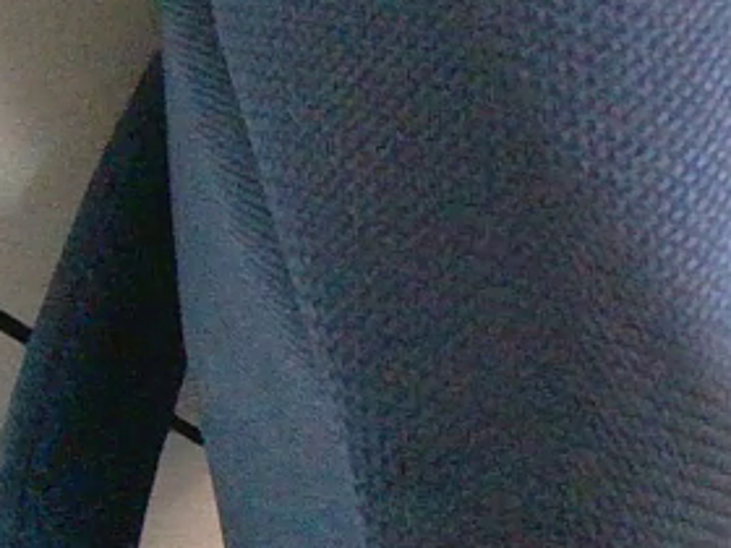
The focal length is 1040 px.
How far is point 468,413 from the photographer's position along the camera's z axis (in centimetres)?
6.8

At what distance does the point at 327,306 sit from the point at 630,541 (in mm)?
26

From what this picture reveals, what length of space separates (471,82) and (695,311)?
0.022 meters

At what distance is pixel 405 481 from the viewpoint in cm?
6.9

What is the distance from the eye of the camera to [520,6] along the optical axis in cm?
6.7

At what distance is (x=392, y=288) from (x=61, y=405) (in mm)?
116

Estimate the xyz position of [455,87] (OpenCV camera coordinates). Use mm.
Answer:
(6, -12, 69)

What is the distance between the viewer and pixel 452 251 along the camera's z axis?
69mm

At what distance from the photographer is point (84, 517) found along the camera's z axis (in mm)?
170

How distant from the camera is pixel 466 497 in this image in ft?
0.222

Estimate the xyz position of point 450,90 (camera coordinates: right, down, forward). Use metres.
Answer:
(0.006, -0.012, 0.069)

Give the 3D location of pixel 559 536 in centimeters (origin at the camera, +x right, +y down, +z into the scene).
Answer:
(1.3, 1.7, 6.6)

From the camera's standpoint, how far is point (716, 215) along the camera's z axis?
0.070 metres

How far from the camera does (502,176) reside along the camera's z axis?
6.8cm

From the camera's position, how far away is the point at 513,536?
0.067 m
